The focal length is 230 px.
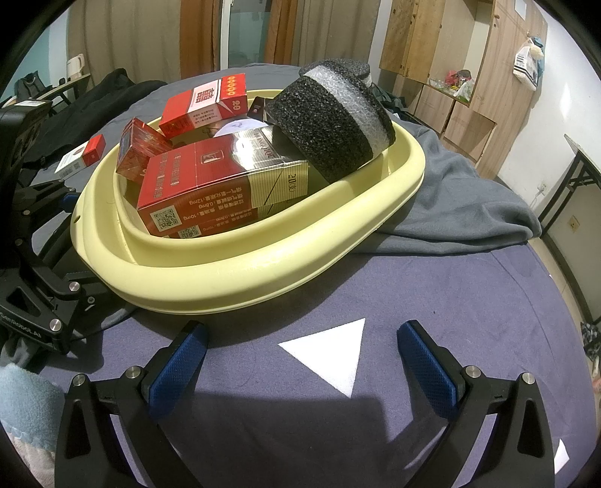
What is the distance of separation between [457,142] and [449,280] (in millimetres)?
1659

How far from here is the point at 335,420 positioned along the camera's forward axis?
0.334 ft

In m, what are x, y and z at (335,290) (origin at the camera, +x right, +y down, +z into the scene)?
(0.023, 0.020, 0.151)

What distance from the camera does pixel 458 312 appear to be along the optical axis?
146mm

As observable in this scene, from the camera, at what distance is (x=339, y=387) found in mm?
113

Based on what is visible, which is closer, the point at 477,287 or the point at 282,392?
the point at 282,392

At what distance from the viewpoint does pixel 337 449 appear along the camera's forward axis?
9.1 cm

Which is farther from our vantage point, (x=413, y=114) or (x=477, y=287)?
(x=413, y=114)

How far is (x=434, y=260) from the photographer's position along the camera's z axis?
17.3cm

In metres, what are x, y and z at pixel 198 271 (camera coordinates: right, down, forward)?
(-0.037, 0.004, 0.081)

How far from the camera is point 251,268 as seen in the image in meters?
0.08

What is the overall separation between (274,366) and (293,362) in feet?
0.04

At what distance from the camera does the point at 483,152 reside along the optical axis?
1.14m

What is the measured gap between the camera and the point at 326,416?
0.336 ft

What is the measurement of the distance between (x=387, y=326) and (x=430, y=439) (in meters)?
0.08

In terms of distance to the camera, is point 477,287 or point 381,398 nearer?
point 381,398

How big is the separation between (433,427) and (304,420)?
0.08 metres

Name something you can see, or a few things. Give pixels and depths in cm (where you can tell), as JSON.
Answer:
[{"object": "white paper triangle", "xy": [331, 357], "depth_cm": 12.3}, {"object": "grey blanket", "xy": [458, 199]}, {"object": "black foam roll", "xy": [331, 120]}, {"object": "grey-blue cloth", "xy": [376, 413], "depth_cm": 10.5}, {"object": "pale yellow basin", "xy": [263, 259], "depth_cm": 8.7}, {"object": "loose red-and-white cigarette box", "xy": [81, 156]}]
